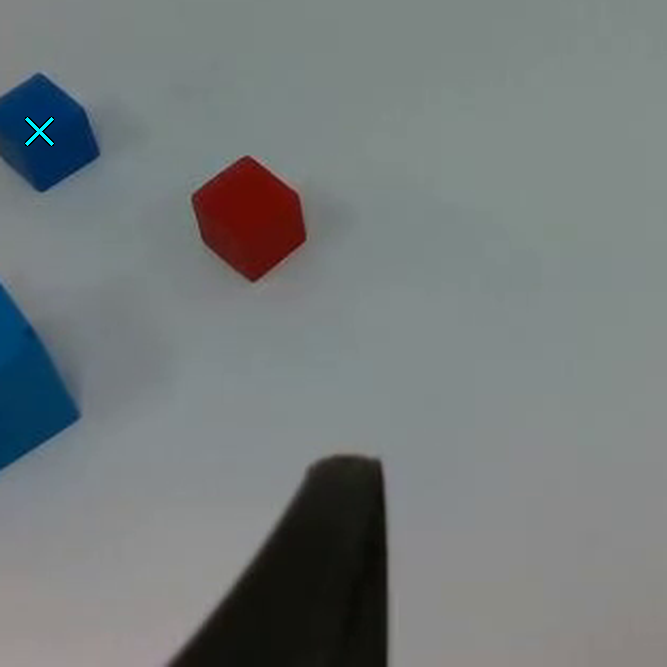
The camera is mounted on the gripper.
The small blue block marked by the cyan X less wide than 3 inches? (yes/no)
yes
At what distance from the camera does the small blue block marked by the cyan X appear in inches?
19.7
